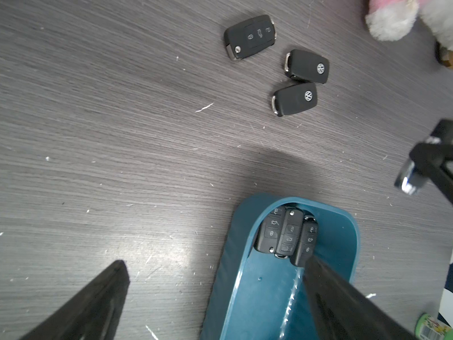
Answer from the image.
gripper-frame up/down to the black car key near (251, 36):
11.2 cm up
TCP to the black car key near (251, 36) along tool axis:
19.3 cm
